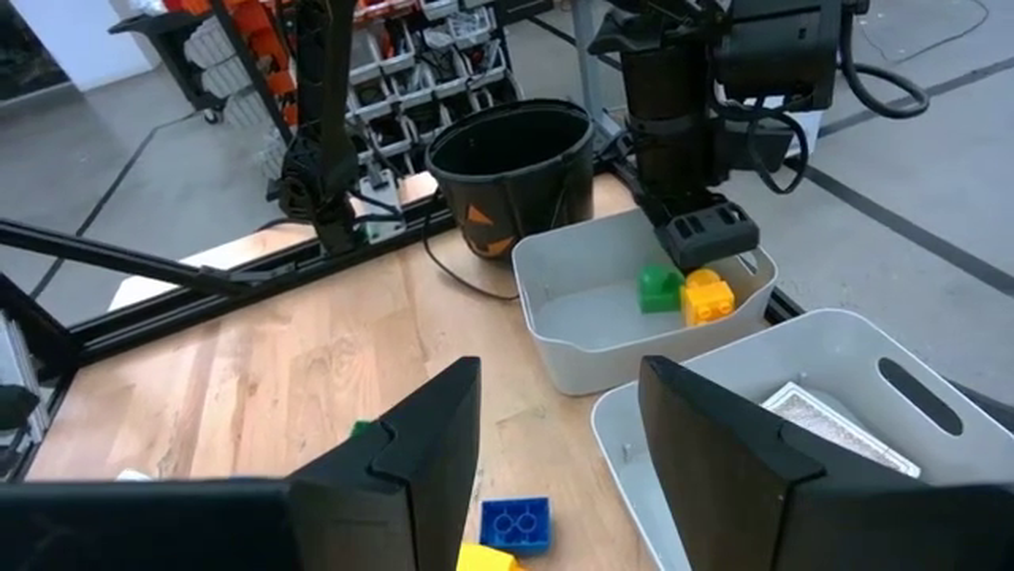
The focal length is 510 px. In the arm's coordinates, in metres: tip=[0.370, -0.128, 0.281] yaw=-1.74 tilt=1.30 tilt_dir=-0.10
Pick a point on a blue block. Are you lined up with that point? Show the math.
Blue block: at (515, 533)
Spot straight below the gripper: below the image
Gap right in the image ≈ -0.065 m
Gap up in the image ≈ 0.100 m
Image right, in the arm's axes = (cos(yaw), sin(yaw)) = (cos(-1.74), sin(-1.74)) = (-0.168, -0.986)
Image up, in the arm's axes = (-sin(yaw), cos(yaw)) = (0.986, -0.168)
Move = gap right × image right + gap up × image up = -0.065 × (-0.168, -0.986) + 0.100 × (0.986, -0.168) = (0.110, 0.047) m
Goal = tip + move = (0.370, -0.128) + (0.110, 0.047) = (0.480, -0.081) m
Distance to move = √(0.110² + 0.047²) = 0.120 m
Lined up (within 0.02 m)? 0.120 ≥ 0.02, so no
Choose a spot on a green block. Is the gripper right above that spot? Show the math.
Green block: at (659, 279)
Spot straight below the gripper: below the image
Gap right in the image ≈ 0.077 m
Gap up in the image ≈ 0.300 m
Image right, in the arm's axes = (cos(yaw), sin(yaw)) = (cos(-1.74), sin(-1.74)) = (-0.168, -0.986)
Image up, in the arm's axes = (-sin(yaw), cos(yaw)) = (0.986, -0.168)
Move = gap right × image right + gap up × image up = 0.077 × (-0.168, -0.986) + 0.300 × (0.986, -0.168) = (0.283, -0.126) m
Goal = tip + move = (0.370, -0.128) + (0.283, -0.126) = (0.653, -0.254) m
Distance to move = √(0.283² + (-0.126)²) = 0.310 m
Lined up (within 0.02 m)? 0.310 ≥ 0.02, so no
